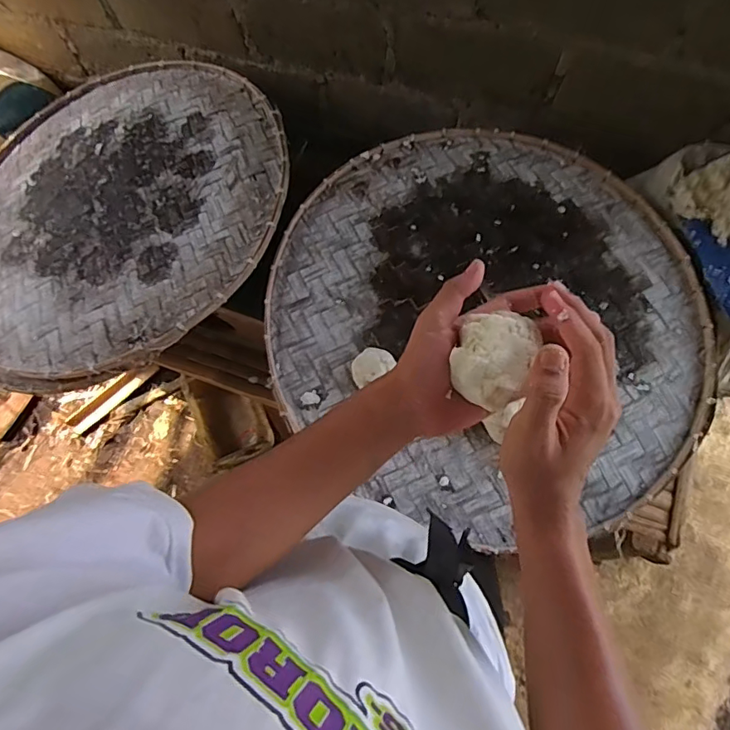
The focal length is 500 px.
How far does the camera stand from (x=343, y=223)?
85.9cm

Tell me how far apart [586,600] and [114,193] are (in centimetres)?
95.5

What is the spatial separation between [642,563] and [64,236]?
5.083 ft

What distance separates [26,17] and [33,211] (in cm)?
54.9

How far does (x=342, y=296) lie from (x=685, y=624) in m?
1.24

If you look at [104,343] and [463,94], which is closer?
[104,343]

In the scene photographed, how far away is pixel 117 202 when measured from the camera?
2.910 ft

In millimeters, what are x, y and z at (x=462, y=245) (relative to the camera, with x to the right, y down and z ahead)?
(170, -213, 859)

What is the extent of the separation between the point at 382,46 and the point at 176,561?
0.95m

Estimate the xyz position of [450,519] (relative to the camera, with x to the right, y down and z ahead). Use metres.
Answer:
(0.126, 0.225, 0.764)

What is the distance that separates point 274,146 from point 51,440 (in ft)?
3.61

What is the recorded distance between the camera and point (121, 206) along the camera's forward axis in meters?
0.89

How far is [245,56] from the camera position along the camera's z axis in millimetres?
1020

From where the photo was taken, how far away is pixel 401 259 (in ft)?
2.80

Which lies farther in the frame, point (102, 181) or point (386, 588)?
point (102, 181)

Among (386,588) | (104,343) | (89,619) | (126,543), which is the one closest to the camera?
(89,619)

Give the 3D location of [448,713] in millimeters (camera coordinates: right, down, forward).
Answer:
(44, 185, 285)

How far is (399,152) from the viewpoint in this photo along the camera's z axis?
89.6 centimetres

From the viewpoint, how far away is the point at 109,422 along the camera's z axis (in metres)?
1.45

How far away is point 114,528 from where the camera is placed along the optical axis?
319 millimetres

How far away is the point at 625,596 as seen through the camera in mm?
1348

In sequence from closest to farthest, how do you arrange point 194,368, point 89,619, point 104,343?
point 89,619
point 104,343
point 194,368
